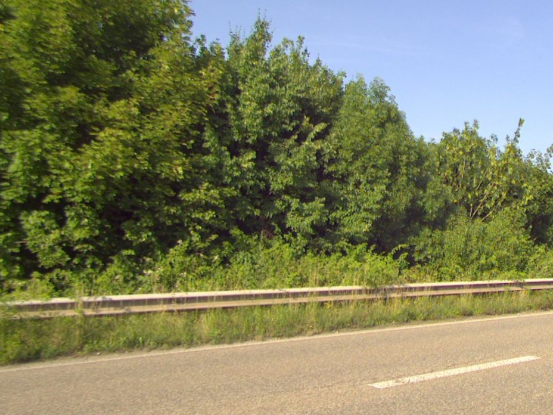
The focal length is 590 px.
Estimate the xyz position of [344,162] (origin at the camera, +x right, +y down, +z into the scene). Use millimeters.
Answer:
(1756, -1107, 15206)

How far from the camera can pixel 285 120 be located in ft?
52.9

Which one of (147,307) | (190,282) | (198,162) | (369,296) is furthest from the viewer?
(198,162)

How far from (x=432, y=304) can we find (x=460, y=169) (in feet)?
27.4

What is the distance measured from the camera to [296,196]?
623 inches

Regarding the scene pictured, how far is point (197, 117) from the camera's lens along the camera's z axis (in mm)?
13519

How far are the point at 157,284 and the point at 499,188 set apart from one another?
1258 centimetres

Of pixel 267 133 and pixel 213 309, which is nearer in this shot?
pixel 213 309

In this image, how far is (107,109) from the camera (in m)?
11.7

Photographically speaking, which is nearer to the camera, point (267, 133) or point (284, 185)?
point (284, 185)

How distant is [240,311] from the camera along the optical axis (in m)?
10.5

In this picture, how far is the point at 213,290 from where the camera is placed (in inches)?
447

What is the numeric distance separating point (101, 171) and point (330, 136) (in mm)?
6122

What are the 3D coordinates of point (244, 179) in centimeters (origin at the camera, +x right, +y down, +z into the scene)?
(-72, -66, 1490)

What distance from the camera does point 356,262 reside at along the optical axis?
14.1 metres

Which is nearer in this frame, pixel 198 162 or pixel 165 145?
pixel 165 145

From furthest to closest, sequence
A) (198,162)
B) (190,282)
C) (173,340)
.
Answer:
(198,162) > (190,282) > (173,340)

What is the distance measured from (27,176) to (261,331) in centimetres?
506

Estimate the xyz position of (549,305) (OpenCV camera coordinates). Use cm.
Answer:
(691, 237, 1403)

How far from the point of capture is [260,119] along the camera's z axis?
49.5ft

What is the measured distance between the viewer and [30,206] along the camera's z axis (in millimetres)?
12441

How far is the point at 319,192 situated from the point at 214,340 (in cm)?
636

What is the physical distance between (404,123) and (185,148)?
19.5 ft
